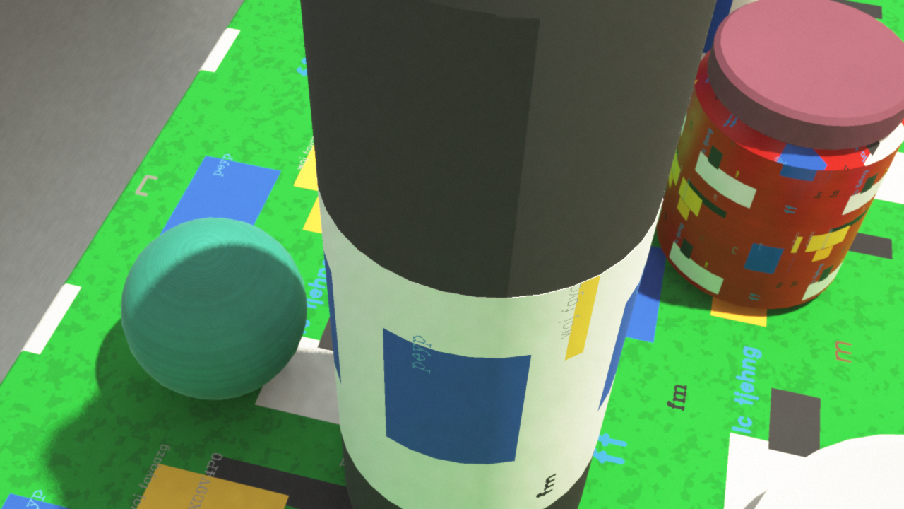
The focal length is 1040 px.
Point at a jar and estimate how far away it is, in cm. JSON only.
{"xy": [782, 150], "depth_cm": 36.5}
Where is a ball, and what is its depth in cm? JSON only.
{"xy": [214, 308], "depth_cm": 34.9}
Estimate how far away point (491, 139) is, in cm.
19.7
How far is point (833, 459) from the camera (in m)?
0.362
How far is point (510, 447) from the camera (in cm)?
28.6
